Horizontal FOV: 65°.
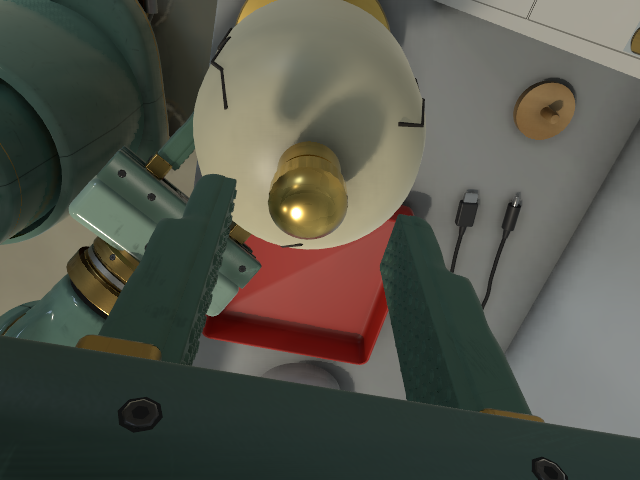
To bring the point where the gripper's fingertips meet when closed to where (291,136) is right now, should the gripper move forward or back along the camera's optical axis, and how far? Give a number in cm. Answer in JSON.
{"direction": "forward", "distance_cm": 3.0}

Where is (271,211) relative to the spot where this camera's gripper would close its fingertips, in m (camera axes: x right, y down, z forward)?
(-0.013, -0.005, 0.013)

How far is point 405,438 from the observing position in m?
0.06

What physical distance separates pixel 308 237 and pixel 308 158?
26 millimetres

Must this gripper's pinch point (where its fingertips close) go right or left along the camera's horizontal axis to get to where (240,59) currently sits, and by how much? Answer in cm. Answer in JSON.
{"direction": "left", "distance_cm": 2.7}

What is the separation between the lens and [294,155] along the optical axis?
175 millimetres

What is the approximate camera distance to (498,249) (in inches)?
20.26

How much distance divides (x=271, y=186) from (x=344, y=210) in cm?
2.5

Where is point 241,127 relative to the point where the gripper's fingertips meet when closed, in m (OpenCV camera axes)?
(-0.026, -0.037, 0.033)

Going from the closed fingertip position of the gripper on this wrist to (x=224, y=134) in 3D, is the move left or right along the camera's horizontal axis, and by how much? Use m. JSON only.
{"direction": "left", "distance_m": 0.033}

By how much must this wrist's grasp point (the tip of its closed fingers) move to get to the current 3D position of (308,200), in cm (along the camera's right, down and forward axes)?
(-0.1, -0.8, 0.5)

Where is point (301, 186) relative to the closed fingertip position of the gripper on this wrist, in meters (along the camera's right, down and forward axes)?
(-0.003, -0.012, 0.005)

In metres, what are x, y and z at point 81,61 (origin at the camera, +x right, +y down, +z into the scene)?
(-0.372, -0.278, 0.788)

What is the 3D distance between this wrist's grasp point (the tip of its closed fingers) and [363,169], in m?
0.05

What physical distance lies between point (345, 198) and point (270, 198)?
0.02m

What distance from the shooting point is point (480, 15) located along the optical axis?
35.7 centimetres

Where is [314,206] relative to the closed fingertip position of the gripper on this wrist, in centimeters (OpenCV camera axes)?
(0.1, -0.6, 0.6)

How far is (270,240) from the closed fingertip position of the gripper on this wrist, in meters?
0.07

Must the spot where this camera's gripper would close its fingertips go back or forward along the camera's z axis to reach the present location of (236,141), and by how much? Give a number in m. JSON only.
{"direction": "forward", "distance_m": 0.036}

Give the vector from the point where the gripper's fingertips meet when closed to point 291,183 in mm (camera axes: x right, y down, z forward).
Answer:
(-7, -13, 6)
